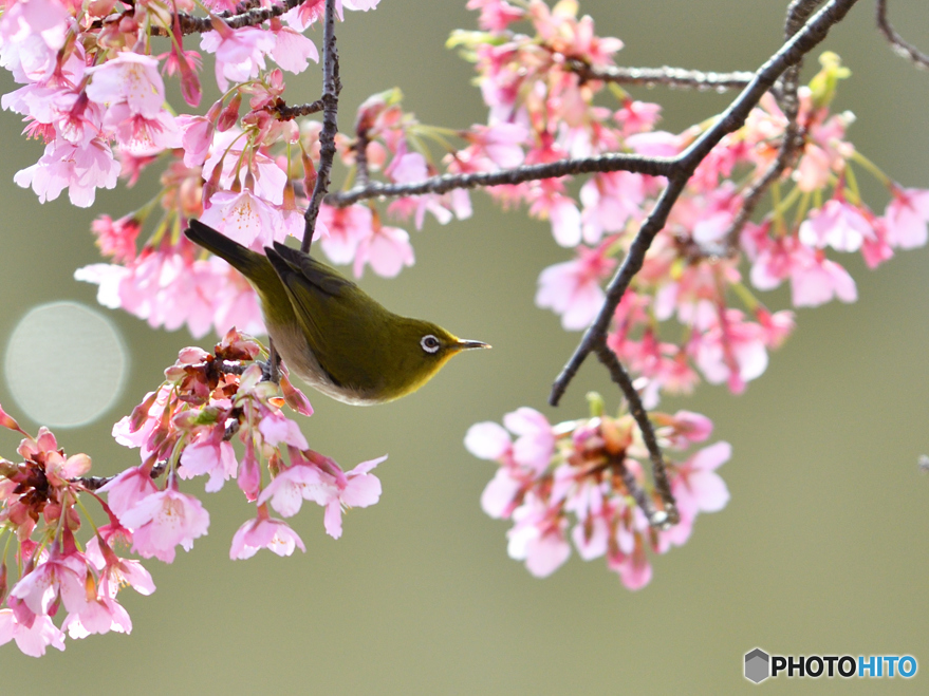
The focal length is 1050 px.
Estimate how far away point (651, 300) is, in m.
0.552
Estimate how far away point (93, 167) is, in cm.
29.1
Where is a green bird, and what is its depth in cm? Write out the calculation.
Pixel: (335, 324)
Edge pixels: (186, 231), (426, 380)
Apparent size = √((426 − 186)² + (380 − 231)²) = 282 px
True size ≈ 10.5 cm
Distance = focal length × true size ÷ apparent size = 1050 × 10.5 ÷ 282 = 39.1 cm
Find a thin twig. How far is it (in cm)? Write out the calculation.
Pixel: (507, 175)
Edge pixels: (326, 199), (672, 160)
Apparent size = √((672 − 326)² + (199 − 160)²) = 348 px
True size ≈ 12.7 cm
Distance = focal length × true size ÷ apparent size = 1050 × 12.7 ÷ 348 = 38.3 cm
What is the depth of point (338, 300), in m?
0.384
